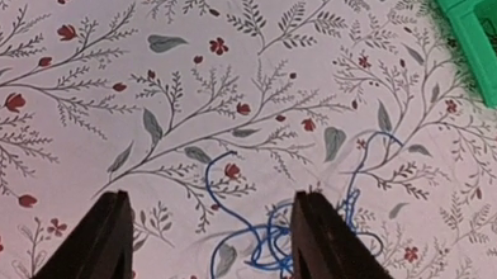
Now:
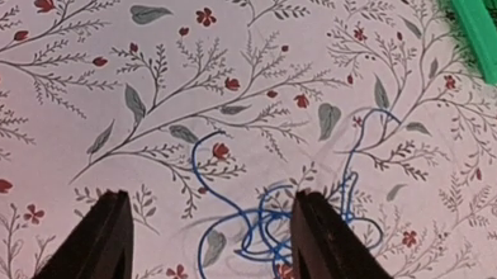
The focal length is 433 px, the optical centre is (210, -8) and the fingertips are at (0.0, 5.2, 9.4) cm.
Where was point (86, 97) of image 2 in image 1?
[107, 119]
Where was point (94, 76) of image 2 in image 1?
[114, 101]
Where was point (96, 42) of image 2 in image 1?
[116, 69]
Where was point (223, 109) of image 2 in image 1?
[235, 132]
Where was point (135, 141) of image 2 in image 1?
[152, 161]
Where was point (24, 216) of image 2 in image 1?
[48, 229]
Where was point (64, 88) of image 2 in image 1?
[85, 111]
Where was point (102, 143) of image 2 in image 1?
[121, 163]
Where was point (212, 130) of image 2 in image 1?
[224, 151]
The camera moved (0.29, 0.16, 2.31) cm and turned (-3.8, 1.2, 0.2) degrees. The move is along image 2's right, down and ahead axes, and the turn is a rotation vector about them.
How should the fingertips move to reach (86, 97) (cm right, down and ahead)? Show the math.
Same point in image 1: (107, 119)
Lens distortion: small
With the camera's turn undone = (107, 119) rotated by (3.8, -1.2, -0.2) degrees = (100, 89)
Shift in x = 100 - 86 = 14 px
Pixels from centre = 100 - 210 = -110 px
Depth = (focal length * move right - pixels from centre * move ahead) / shift = (433 * 0.29 - (-110) * 2.31) / 14 = (125.57 - (-254.1)) / 14 = 379.67 / 14 = 27.1 cm
Right of the camera: about -8.2 cm
Down from the camera: about 6.9 cm
From the fingertips = (right, down, depth) - fingertips = (-8.2, 6.9, 27.1) - (0.0, 5.2, 9.4) = (-8.2, 1.7, 17.7) cm
Is that point where the fingertips would close? no
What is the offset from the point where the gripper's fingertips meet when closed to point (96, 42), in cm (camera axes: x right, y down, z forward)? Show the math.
Same point in image 1: (116, 69)
Lens distortion: small
With the camera's turn undone = (116, 69) rotated by (3.8, -1.2, -0.2) degrees = (108, 40)
Shift in x = 108 - 96 = 12 px
Pixels from centre = 108 - 210 = -102 px
Depth = (focal length * move right - pixels from centre * move ahead) / shift = (433 * 0.29 - (-102) * 2.31) / 12 = (125.57 - (-235.62)) / 12 = 361.19 / 12 = 30.1 cm
Right of the camera: about -8.2 cm
Down from the camera: about 3.6 cm
From the fingertips = (right, down, depth) - fingertips = (-8.2, 3.6, 30.1) - (0.0, 5.2, 9.4) = (-8.2, -1.6, 20.7) cm
Is that point where the fingertips would close? no
